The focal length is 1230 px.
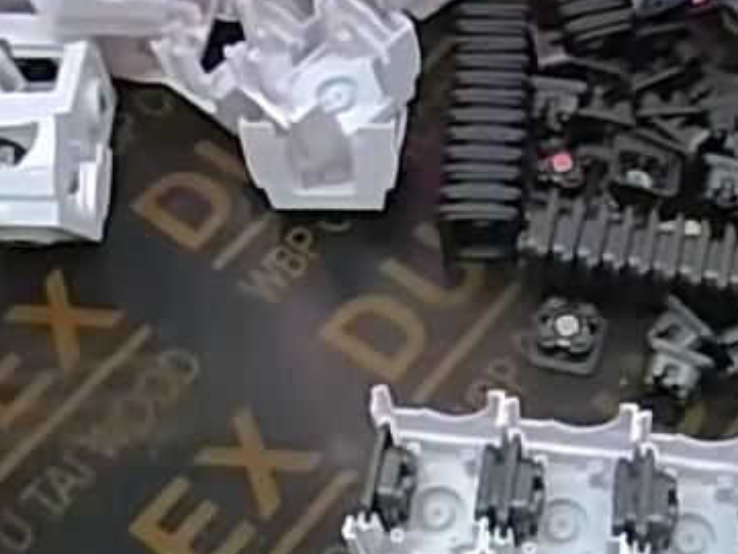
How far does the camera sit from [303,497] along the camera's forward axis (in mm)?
424

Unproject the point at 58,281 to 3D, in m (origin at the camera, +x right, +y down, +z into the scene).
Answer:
(-0.115, 0.002, 0.487)

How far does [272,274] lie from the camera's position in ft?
1.562

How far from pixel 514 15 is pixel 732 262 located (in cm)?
14.5

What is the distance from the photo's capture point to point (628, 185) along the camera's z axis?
44.9cm

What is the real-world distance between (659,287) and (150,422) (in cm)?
18.6

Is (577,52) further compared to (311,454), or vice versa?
(577,52)

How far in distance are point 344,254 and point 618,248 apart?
10.9cm

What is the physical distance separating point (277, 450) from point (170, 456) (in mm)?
37

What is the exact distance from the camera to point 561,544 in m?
0.394

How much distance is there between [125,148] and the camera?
0.519 m

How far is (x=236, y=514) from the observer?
42.3 cm

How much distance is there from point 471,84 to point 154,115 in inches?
5.41

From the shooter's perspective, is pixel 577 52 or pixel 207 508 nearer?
pixel 207 508

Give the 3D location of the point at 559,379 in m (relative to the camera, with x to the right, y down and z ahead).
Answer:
(0.069, 0.037, 0.438)

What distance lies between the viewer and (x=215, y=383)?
1.488 feet

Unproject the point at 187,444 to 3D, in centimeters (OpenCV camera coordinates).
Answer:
(-6.2, 5.9, 44.2)

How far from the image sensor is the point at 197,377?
455mm

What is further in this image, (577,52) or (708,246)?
(577,52)

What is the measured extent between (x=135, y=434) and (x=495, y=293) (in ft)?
0.454

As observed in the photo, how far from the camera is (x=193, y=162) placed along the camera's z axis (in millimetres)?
513
